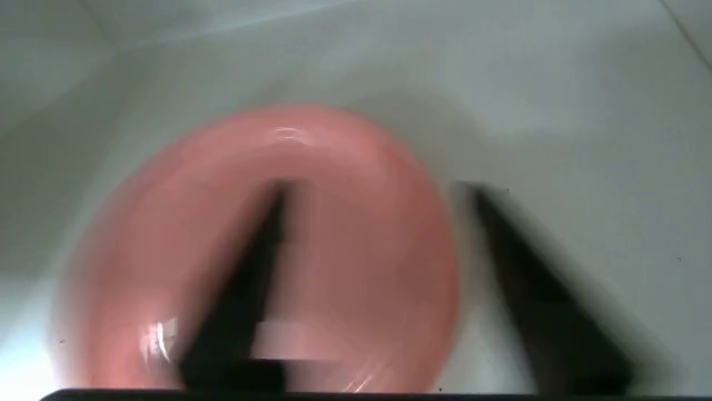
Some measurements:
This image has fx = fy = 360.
Judging from the image, how far is pixel (660,257) from pixel (632,306)? In cm, please. Reply in plain English. 2.9 cm or so.
Depth estimate for pixel (664,281), please. In cm, please. Reply in plain English. About 15.0 cm from the camera.
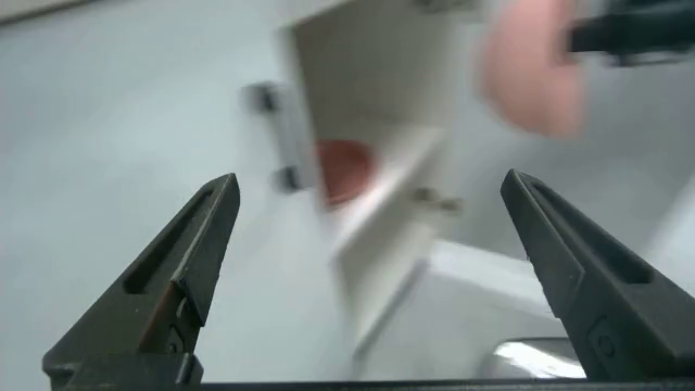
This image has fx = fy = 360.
Judging from the image, how far is pixel (251,349) from pixel (492,329)? In cm, please. Reply in plain English. 62.8 cm or so.
Depth estimate for pixel (253,83), please. In cm, please. Reply in plain English. About 27.3 cm from the camera.
